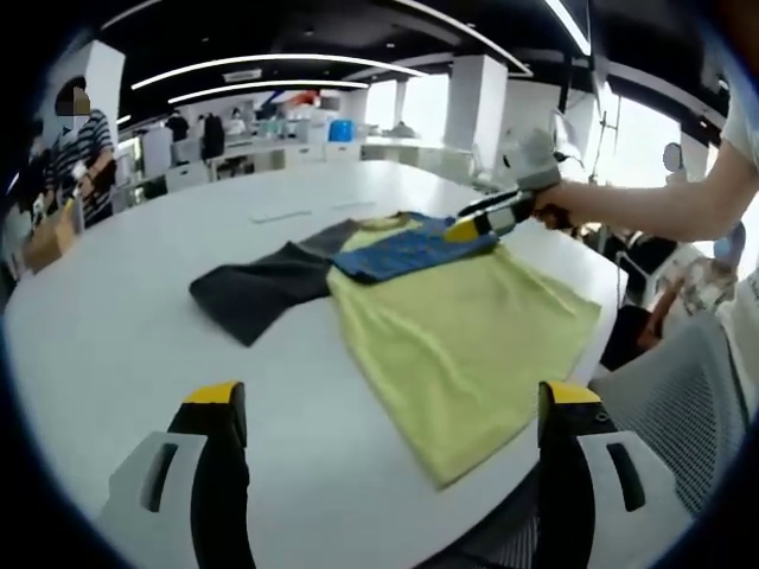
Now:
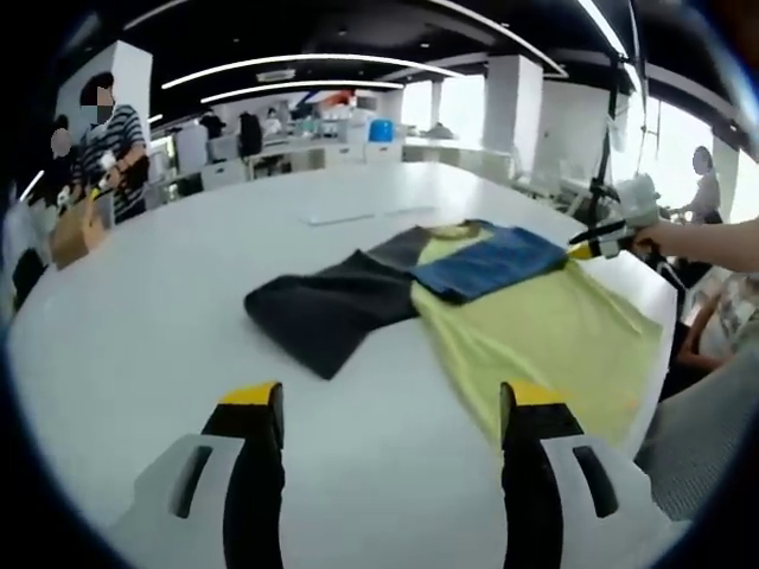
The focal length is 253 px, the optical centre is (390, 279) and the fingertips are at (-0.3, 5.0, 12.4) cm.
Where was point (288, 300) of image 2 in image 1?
[224, 285]
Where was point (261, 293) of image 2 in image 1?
[203, 280]
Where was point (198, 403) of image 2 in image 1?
[148, 387]
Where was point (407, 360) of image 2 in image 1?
[315, 332]
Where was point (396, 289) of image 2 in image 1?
[314, 273]
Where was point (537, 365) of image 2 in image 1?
[444, 341]
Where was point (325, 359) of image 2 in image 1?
[248, 331]
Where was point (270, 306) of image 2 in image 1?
[208, 290]
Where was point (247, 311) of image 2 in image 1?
[191, 296]
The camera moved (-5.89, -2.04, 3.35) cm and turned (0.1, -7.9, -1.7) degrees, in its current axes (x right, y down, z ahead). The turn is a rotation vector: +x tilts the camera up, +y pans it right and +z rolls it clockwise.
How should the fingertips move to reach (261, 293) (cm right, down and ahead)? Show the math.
Same point in image 1: (203, 280)
Lens distortion: too large to triangulate
Depth ≈ 25.9 cm
Right of the camera ≈ -14.6 cm
Down from the camera ≈ 1.5 cm
From the fingertips = (right, down, depth) − fingertips = (-14.6, 1.5, 25.9) − (-0.3, 5.0, 12.4) = (-14.3, -3.5, 13.5) cm
Between the fingers? no
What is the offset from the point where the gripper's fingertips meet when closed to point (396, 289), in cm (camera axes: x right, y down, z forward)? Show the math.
Same point in image 1: (314, 273)
Lens distortion: small
Without the rotation = (314, 273) rotated by (-0.1, 7.9, 1.7) degrees = (351, 272)
Disparity in x = 351 − 396 = -45 px
Pixels from centre = 351 − 390 = -39 px
Depth = (focal length × move right − pixels from centre × move ahead) / disparity = (253 × (-5.89) − (-39) × 3.35) / (-45) = (-1490.17 − (-130.65)) / (-45) = -1359.52 / (-45) = 30.2 cm
Right of the camera = (x − centre x) × depth / focal length = (396 − 390) × 30.2 / 253 = 0.7 cm
Down from the camera = (y − centre y) × depth / focal length = (289 − 279) × 30.2 / 253 = 1.2 cm
From the fingertips = (right, down, depth) − fingertips = (0.7, 1.2, 30.2) − (-0.3, 5.0, 12.4) = (1.0, -3.8, 17.8) cm
Between the fingers? no
